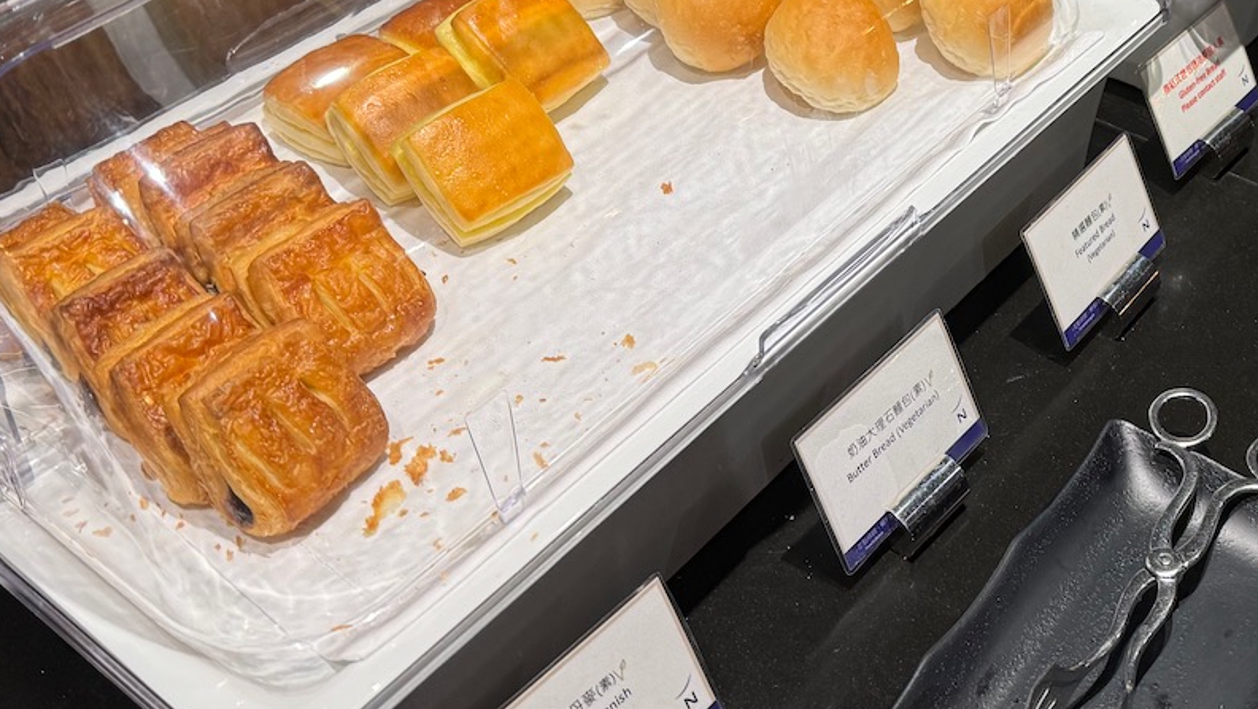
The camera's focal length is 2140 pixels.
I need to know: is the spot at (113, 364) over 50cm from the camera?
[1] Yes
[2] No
[1]
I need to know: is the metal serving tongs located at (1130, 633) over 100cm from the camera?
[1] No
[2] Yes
[1]
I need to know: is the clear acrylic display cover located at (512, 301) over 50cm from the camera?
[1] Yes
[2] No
[1]
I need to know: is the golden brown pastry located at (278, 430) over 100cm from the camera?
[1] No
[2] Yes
[1]
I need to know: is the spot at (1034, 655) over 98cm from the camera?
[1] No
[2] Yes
[1]
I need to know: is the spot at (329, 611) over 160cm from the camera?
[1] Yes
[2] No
[2]
